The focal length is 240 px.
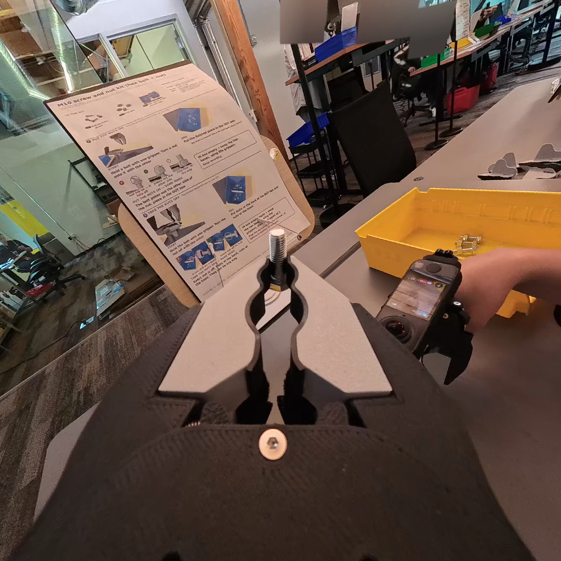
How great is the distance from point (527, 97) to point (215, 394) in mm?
1852

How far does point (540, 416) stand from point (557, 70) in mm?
5610

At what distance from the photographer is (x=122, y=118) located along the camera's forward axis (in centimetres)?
41.0

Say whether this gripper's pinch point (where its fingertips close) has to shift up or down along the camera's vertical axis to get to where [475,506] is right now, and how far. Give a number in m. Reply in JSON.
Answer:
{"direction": "down", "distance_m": 0.057}

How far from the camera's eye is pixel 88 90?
1.388ft

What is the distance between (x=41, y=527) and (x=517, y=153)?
3.946 feet

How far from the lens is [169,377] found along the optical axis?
6.8 centimetres

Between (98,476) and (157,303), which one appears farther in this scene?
(157,303)

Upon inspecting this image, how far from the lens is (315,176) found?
97.00 inches

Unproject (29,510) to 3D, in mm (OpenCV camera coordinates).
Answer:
(-1274, 1164, 1194)

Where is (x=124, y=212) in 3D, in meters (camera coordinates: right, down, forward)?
(-0.258, -0.112, 0.388)

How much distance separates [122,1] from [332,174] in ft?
10.168

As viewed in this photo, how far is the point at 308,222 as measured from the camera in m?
0.521

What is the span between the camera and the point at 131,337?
2.090 metres

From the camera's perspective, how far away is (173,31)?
10.335ft

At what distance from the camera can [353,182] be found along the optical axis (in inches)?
117.79

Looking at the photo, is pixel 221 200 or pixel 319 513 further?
pixel 221 200

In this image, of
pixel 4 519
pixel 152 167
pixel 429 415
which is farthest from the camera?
pixel 4 519

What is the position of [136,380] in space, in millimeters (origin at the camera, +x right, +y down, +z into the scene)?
(-41, 29, 67)

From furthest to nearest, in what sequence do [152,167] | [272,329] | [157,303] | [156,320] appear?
[157,303]
[156,320]
[272,329]
[152,167]

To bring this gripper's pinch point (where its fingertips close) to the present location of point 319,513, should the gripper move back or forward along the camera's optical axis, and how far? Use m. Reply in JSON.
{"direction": "back", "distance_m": 0.112}

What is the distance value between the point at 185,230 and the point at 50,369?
2820mm

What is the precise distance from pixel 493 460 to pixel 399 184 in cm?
83.2

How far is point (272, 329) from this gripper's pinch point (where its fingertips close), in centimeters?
38.5

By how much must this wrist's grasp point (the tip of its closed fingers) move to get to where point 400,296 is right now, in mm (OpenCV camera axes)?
(113, 29, 68)

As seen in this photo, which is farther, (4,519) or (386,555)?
(4,519)

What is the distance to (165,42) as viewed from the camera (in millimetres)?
3247
